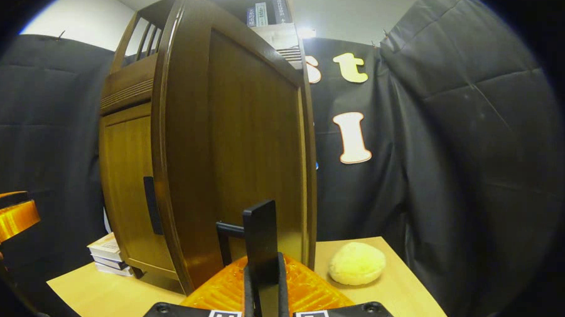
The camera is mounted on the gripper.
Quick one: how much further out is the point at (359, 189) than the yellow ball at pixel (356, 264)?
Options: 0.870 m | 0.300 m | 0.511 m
0.511 m
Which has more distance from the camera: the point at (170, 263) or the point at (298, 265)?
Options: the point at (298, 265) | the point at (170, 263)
the point at (170, 263)
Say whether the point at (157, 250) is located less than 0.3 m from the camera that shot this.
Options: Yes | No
No
